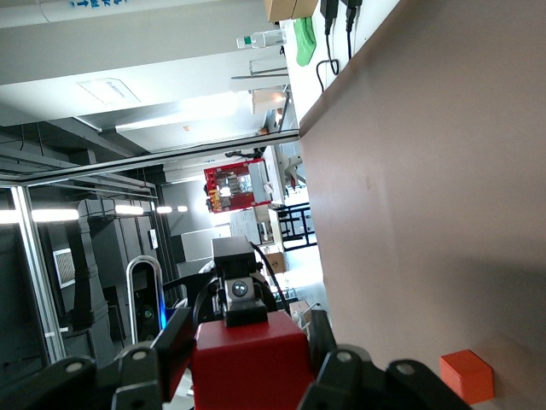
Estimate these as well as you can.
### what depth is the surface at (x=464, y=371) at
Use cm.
Around 45.4 centimeters.

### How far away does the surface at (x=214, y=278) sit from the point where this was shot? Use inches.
Around 10.7 inches.

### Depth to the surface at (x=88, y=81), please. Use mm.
Around 2593 millimeters.

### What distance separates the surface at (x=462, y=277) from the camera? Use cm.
Around 47.8 centimeters.

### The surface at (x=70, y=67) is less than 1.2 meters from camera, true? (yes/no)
No.

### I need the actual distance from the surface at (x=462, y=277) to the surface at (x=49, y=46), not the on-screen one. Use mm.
Around 3065 millimeters.

